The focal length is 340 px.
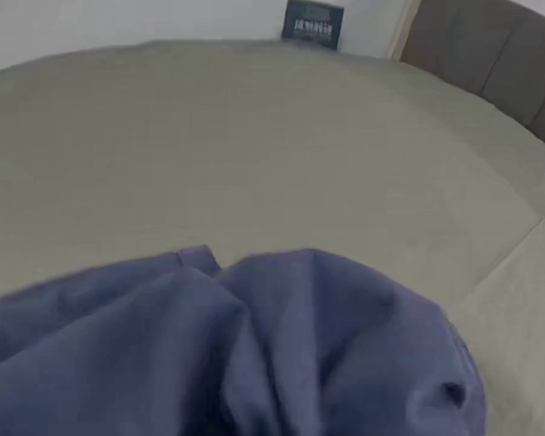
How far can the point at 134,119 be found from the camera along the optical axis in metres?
0.339

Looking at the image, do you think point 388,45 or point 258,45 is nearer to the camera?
point 258,45

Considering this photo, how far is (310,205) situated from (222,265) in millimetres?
93

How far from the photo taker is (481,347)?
185mm

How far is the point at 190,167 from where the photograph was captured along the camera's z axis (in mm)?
275

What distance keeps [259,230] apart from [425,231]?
0.139 meters

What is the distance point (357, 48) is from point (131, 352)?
108.9 centimetres

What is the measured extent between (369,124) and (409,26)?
0.729 meters

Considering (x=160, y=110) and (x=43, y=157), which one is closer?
(x=43, y=157)

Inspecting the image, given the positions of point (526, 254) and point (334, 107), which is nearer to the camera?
point (526, 254)

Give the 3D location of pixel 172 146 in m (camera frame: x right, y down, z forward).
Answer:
(-0.088, -0.066, 0.299)

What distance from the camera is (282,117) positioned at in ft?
1.266

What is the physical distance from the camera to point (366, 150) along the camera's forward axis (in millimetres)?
359

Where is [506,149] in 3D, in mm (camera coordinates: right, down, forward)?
(383, -138, 492)

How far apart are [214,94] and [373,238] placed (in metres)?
0.285

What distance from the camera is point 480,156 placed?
0.438 metres

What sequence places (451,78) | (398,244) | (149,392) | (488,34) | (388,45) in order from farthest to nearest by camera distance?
(388,45) → (451,78) → (488,34) → (398,244) → (149,392)

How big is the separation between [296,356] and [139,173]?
0.680 feet

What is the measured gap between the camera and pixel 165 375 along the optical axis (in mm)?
106

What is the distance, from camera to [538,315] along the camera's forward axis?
22.2 centimetres

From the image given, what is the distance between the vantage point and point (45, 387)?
3.83 inches

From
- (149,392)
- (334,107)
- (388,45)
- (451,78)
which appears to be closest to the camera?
(149,392)

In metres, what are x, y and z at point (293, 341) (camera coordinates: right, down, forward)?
(0.007, 0.042, 0.111)
